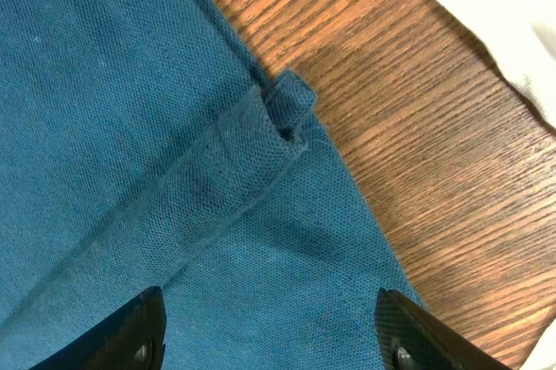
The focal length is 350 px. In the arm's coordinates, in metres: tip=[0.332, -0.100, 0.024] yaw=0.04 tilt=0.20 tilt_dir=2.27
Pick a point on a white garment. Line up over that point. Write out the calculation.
White garment: at (546, 29)
Spot straight below the gripper: (288, 253)
Gap right in the picture ≈ 0.071 m
Gap up in the picture ≈ 0.074 m
Picture right, in the arm's axes = (cos(yaw), sin(yaw)) = (cos(0.04), sin(0.04)) = (0.999, 0.040)
Picture up, in the arm's axes = (-sin(yaw), cos(yaw)) = (-0.040, 0.999)
Move = gap right × picture right + gap up × picture up = 0.071 × (0.999, 0.040) + 0.074 × (-0.040, 0.999) = (0.068, 0.077) m
Goal = tip + move = (0.332, -0.100) + (0.068, 0.077) = (0.400, -0.023) m
Length of the move = √(0.068² + 0.077²) = 0.103 m
Already lined up (within 0.02 m)? 0.103 ≥ 0.02, so no
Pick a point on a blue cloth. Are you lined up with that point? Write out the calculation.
Blue cloth: at (145, 172)
Spot straight below the gripper: (288, 253)
Gap right in the picture ≈ -0.054 m
Gap up in the picture ≈ 0.027 m
Picture right, in the arm's axes = (cos(yaw), sin(yaw)) = (cos(0.04), sin(0.04)) = (0.999, 0.040)
Picture up, in the arm's axes = (-sin(yaw), cos(yaw)) = (-0.040, 0.999)
Move = gap right × picture right + gap up × picture up = -0.054 × (0.999, 0.040) + 0.027 × (-0.040, 0.999) = (-0.055, 0.025) m
Goal = tip + move = (0.332, -0.100) + (-0.055, 0.025) = (0.277, -0.075) m
Length of the move = √((-0.055)² + 0.025²) = 0.060 m
Lined up (within 0.02 m)? 0.060 ≥ 0.02, so no
